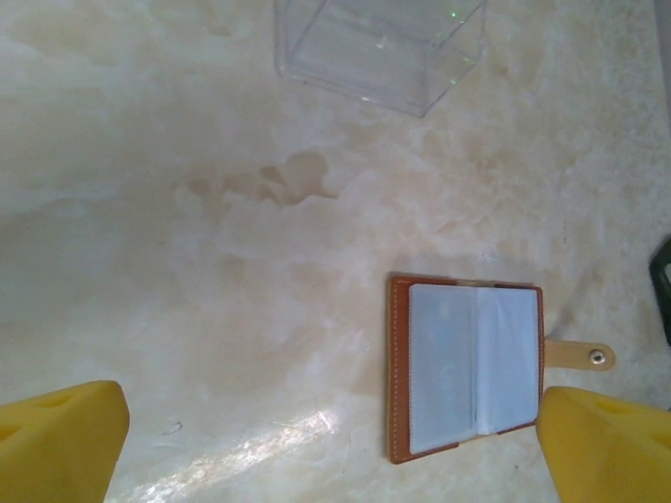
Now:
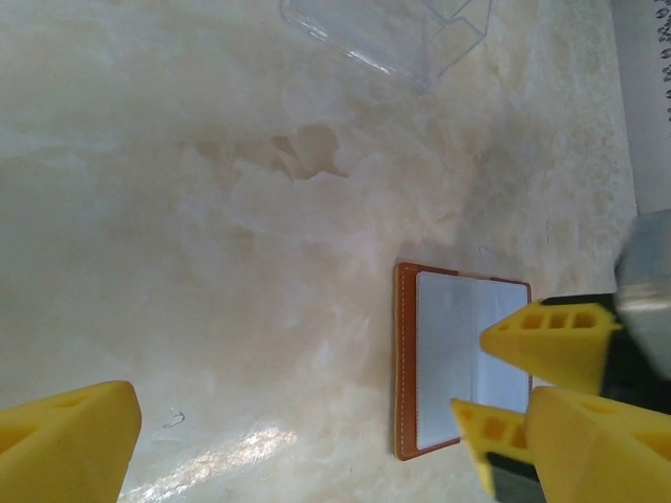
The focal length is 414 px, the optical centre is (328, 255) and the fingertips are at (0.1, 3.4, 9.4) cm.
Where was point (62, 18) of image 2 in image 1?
[65, 86]
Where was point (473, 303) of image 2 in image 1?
[472, 311]
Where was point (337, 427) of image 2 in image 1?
[328, 433]
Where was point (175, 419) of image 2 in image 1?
[173, 427]
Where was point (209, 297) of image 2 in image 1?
[201, 319]
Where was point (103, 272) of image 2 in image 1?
[104, 303]
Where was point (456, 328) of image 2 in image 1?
[453, 337]
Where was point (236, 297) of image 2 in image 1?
[227, 317]
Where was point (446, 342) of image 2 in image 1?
[441, 350]
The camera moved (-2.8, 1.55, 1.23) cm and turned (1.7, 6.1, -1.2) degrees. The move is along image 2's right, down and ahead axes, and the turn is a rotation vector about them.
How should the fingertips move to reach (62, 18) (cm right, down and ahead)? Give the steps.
Match in image 1: (65, 86)
Lens distortion: small
With the camera's turn undone = (65, 86) rotated by (-1.7, -6.1, 1.2) degrees = (6, 81)
Shift in y = 81 − 18 = 63 px
Pixels from centre = 81 − 255 = -174 px
Depth = (focal length × move down − pixels from centre × move ahead) ÷ shift = (414 × 1.55 − (-174) × 1.23) ÷ 63 = (641.7 − (-214.02)) ÷ 63 = 855.72 ÷ 63 = 13.6 cm
Right of the camera ≈ -8.9 cm
Down from the camera ≈ -7.9 cm
From the fingertips = (right, down, depth) − fingertips = (-8.9, -7.9, 13.6) − (0.1, 3.4, 9.4) = (-9.0, -11.3, 4.2) cm
Between the fingers? no
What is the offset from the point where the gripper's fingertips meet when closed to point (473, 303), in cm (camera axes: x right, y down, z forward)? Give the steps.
Match in image 1: (472, 311)
Lens distortion: small
With the camera's turn undone = (472, 311) rotated by (-1.7, -6.1, 1.2) degrees = (423, 324)
Shift in x = 423 − 473 = -50 px
Pixels from centre = 423 − 328 = 95 px
Depth = (focal length × move right − pixels from centre × move ahead) ÷ shift = (414 × (-2.8) − 95 × 1.23) ÷ (-50) = (-1159.2 − 116.85) ÷ (-50) = -1276.05 ÷ (-50) = 25.5 cm
Right of the camera = (x − centre x) × depth ÷ focal length = (473 − 328) × 25.5 ÷ 414 = 8.9 cm
Down from the camera = (y − centre y) × depth ÷ focal length = (303 − 255) × 25.5 ÷ 414 = 3.0 cm
From the fingertips = (right, down, depth) − fingertips = (8.9, 3.0, 25.5) − (0.1, 3.4, 9.4) = (8.8, -0.4, 16.1) cm
Between the fingers? no
